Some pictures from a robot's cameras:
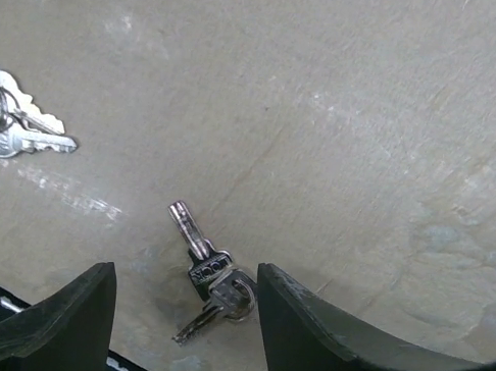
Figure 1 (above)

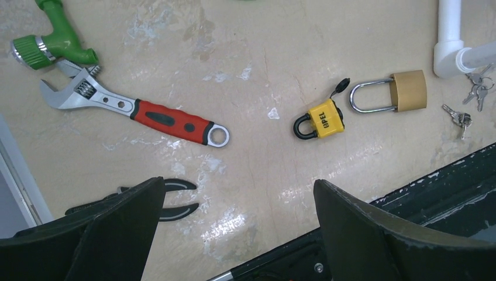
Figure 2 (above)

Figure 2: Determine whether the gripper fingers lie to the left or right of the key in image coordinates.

left

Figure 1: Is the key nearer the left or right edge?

left

